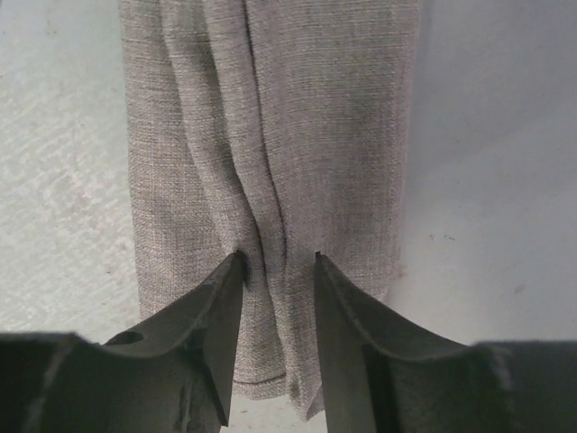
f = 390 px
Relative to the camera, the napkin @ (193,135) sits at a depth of 12.9cm.
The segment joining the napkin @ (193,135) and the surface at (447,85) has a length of 9.9cm.
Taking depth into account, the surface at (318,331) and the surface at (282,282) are 2.7cm apart.
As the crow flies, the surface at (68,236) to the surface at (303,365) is 11.0cm.
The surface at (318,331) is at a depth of 12.5cm.
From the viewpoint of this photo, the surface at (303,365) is 15.9cm away.
